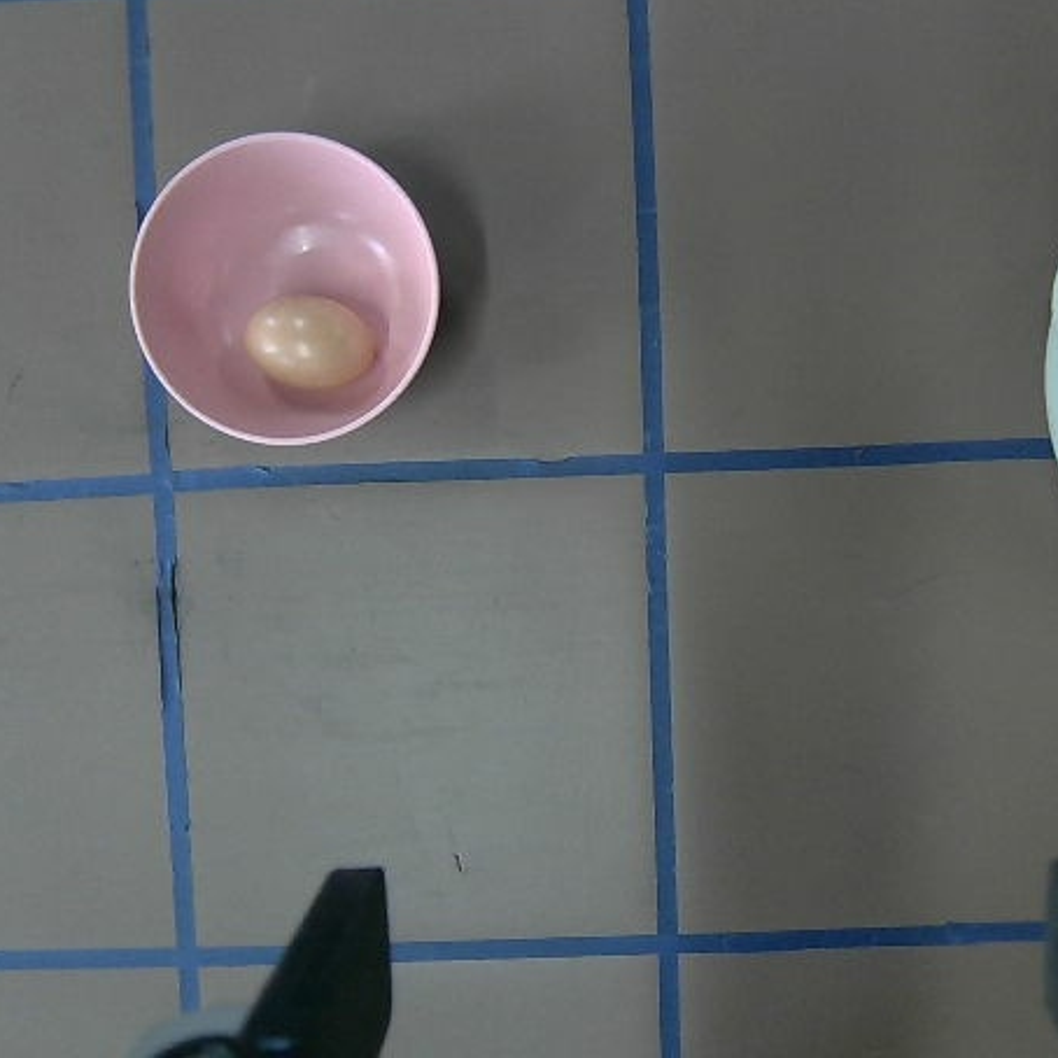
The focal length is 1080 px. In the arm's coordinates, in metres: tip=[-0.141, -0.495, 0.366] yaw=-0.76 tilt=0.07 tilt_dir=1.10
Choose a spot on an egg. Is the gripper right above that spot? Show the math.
Egg: at (311, 339)
Where the gripper would land: (667, 592)
Gap right in the picture ≈ -0.161 m
Gap up in the picture ≈ 0.120 m
Picture right, in the arm's axes = (cos(yaw), sin(yaw)) = (cos(-0.76), sin(-0.76)) = (0.725, -0.689)
Picture up, in the arm's axes = (-sin(yaw), cos(yaw)) = (0.689, 0.725)
Move = gap right × picture right + gap up × picture up = -0.161 × (0.725, -0.689) + 0.120 × (0.689, 0.725) = (-0.034, 0.198) m
Goal = tip + move = (-0.141, -0.495) + (-0.034, 0.198) = (-0.175, -0.297) m
Length of the move = √((-0.034)² + 0.198²) = 0.201 m
Lined up (within 0.02 m)? 0.201 ≥ 0.02, so no
